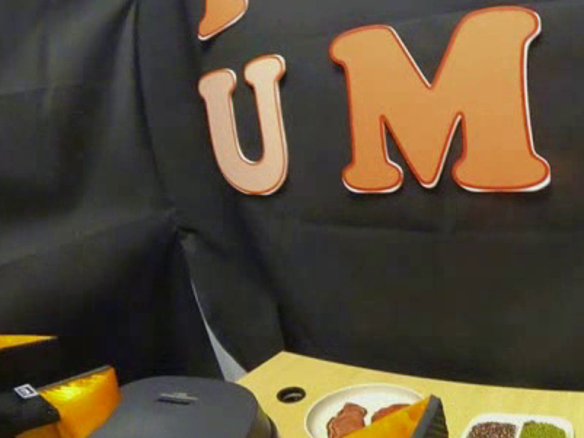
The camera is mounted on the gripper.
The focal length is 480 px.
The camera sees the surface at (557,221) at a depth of 61.8 cm.
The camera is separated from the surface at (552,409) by 59.1 cm.
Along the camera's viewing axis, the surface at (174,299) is 133.2 cm out.
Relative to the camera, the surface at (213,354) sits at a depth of 139.2 cm.
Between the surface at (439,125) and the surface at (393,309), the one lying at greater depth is the surface at (393,309).
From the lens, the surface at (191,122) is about 111.9 cm away.
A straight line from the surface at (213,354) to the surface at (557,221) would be 111.2 cm long.
